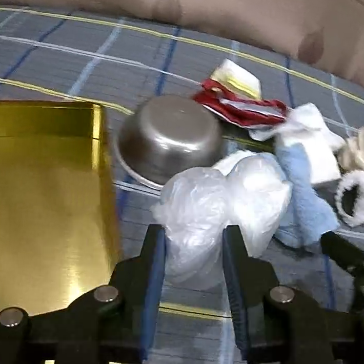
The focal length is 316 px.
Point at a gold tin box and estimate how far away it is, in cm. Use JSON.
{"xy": [3, 205], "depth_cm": 23.7}
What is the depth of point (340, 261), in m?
0.194
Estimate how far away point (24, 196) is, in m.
0.250
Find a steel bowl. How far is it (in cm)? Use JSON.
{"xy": [170, 144], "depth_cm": 29.9}
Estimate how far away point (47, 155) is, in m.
0.288
